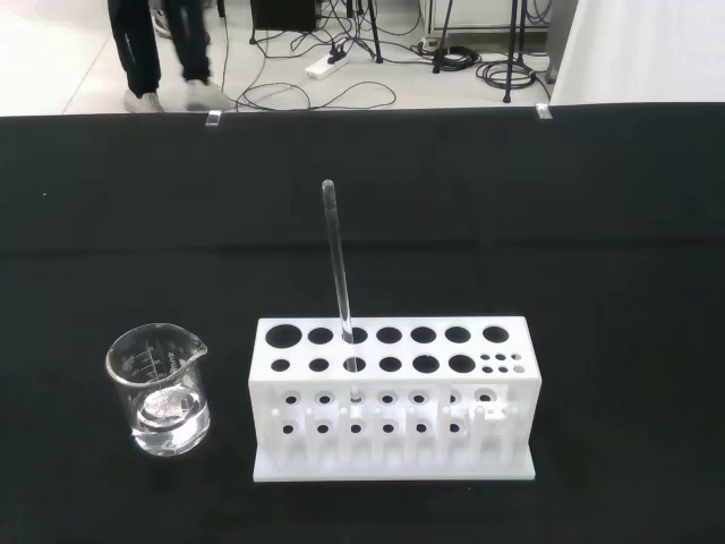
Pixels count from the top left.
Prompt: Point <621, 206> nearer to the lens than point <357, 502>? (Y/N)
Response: N.

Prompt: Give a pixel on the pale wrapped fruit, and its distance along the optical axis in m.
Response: Not in view.

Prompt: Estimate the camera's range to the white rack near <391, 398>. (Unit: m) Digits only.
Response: 0.559

